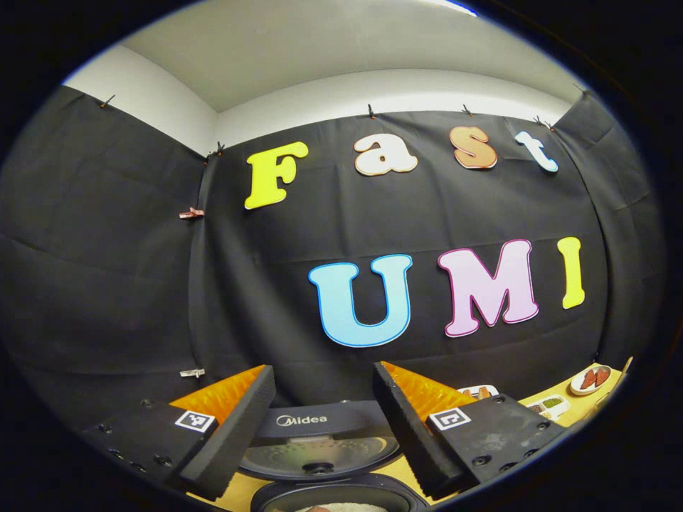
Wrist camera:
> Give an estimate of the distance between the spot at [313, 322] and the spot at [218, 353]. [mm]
My estimate is 397mm.
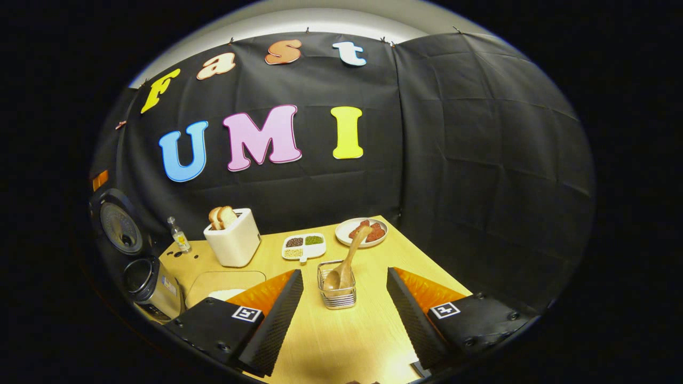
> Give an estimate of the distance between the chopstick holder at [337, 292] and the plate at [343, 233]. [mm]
My estimate is 361mm.
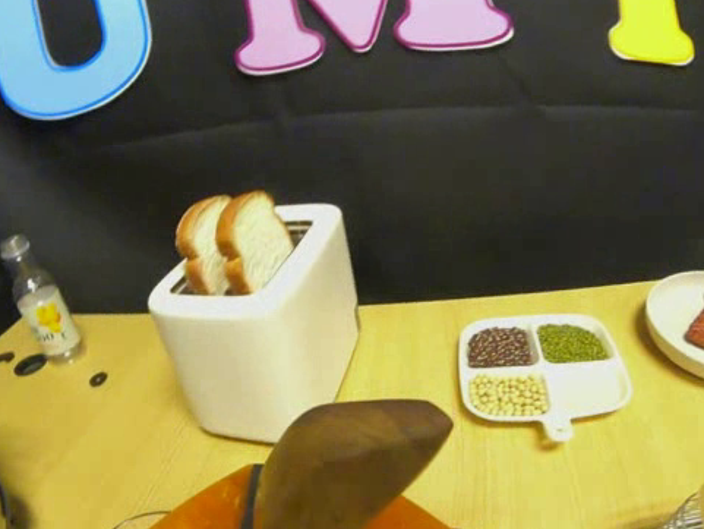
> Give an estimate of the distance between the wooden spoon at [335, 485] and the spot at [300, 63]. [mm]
My estimate is 582mm.
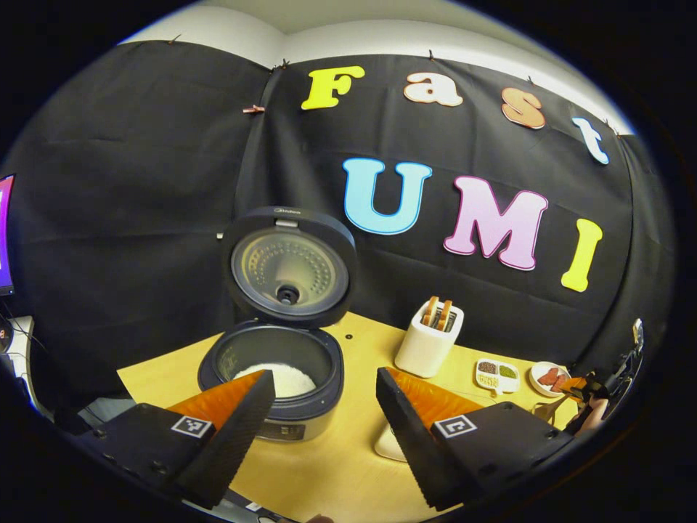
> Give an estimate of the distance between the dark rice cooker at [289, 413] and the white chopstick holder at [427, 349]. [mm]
My estimate is 365mm.
